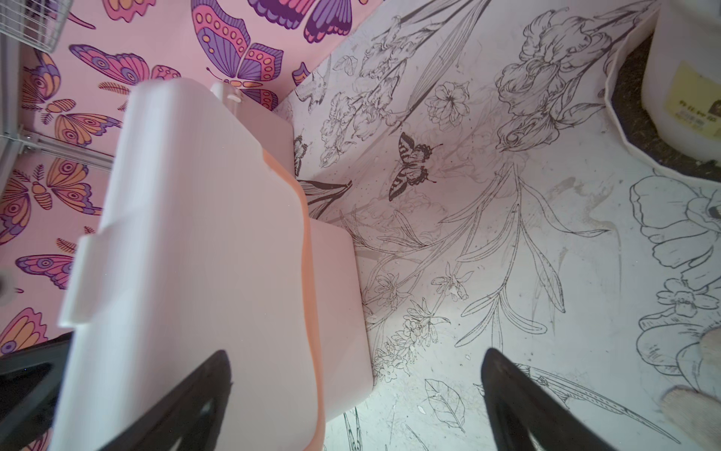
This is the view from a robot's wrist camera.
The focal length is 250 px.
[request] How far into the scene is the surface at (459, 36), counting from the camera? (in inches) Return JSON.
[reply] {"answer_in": 12.9}
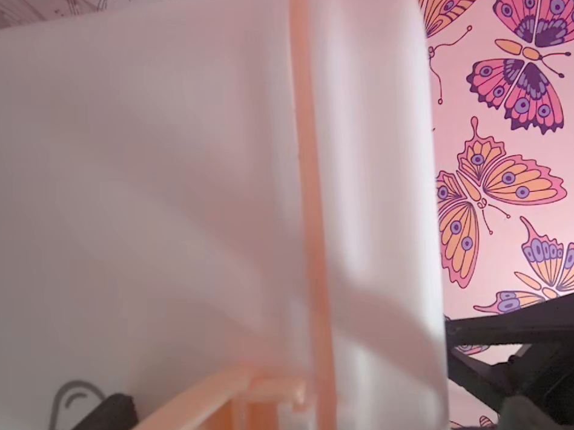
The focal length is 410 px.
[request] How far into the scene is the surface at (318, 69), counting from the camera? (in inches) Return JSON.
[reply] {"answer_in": 3.1}
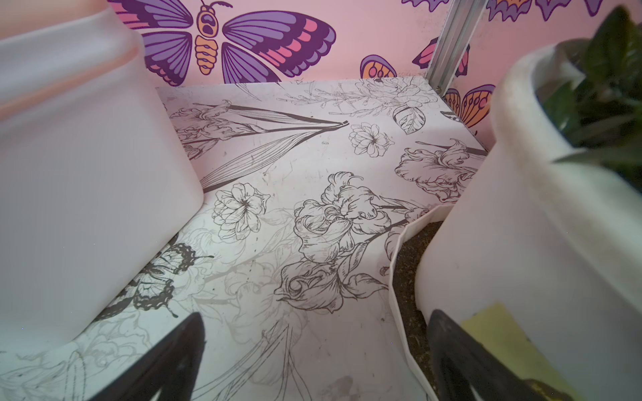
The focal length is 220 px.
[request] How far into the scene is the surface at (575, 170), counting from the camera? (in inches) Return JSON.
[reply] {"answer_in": 2.1}
